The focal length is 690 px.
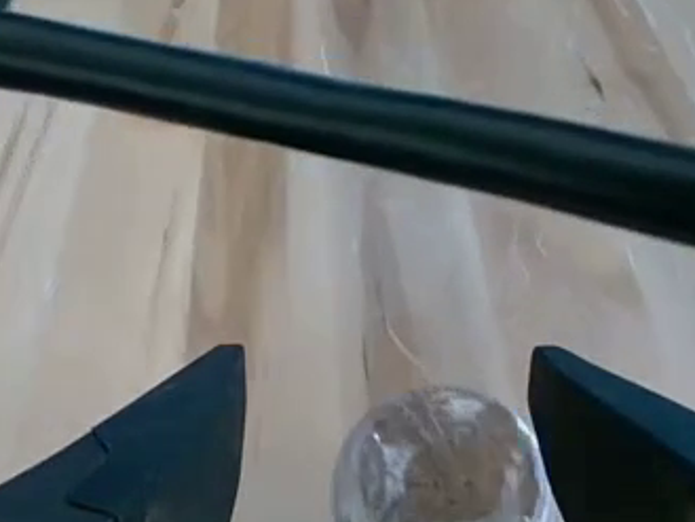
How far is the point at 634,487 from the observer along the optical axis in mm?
77

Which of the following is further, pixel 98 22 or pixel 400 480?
pixel 98 22

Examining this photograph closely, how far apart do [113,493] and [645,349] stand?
166 mm

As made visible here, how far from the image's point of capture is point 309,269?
211 mm

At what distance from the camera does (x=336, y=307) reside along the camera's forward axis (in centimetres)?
20.2

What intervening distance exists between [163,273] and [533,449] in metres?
0.133

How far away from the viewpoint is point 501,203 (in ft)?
0.735

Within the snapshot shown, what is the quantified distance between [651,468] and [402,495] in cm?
4.8

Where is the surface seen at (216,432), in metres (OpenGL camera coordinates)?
(-0.017, -0.022, -0.086)

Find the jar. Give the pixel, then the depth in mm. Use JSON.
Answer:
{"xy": [446, 489], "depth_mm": 112}

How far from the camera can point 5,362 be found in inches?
7.65

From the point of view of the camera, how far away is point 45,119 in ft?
0.847

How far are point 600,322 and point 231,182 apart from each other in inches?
4.96

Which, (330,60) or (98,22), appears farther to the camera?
(98,22)

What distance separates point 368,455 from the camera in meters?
0.116

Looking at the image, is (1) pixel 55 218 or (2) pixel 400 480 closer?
(2) pixel 400 480

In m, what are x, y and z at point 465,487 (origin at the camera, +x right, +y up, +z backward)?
(0.019, -0.037, -0.112)

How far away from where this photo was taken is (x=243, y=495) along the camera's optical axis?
0.170 m
